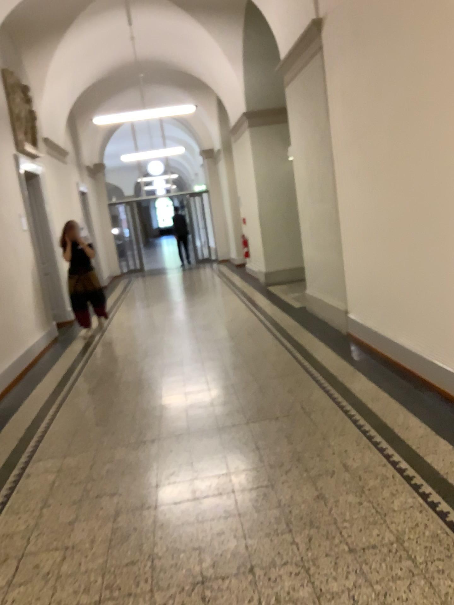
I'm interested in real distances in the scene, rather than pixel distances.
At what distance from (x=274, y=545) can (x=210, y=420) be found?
1.44 meters

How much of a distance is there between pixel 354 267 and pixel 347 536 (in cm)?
296

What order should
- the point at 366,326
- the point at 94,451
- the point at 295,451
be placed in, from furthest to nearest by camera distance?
the point at 366,326 > the point at 94,451 > the point at 295,451

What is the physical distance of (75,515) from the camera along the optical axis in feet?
8.48

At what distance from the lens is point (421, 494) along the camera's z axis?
236 centimetres

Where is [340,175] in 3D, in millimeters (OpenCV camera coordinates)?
(1054, -1179, 4773)

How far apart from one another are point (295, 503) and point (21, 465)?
1.83 m

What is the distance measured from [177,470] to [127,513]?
1.39ft

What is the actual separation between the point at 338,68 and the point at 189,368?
2.99 m

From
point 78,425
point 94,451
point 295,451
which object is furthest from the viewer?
point 78,425

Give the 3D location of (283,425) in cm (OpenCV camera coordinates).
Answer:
(36, 81, 331)

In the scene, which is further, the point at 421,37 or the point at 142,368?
the point at 142,368

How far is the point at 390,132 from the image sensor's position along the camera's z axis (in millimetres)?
3615

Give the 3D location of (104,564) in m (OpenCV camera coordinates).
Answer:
(-0.53, 1.13, 2.17)

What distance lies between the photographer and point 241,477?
2727 millimetres

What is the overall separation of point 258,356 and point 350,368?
38.7 inches

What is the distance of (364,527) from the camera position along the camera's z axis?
219 centimetres

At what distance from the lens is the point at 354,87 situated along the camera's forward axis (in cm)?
413

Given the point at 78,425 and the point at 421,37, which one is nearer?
the point at 421,37

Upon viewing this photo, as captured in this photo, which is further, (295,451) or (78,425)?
(78,425)

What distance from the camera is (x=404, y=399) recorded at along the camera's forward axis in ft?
11.3

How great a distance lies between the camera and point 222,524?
91.9 inches

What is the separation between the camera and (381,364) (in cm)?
423
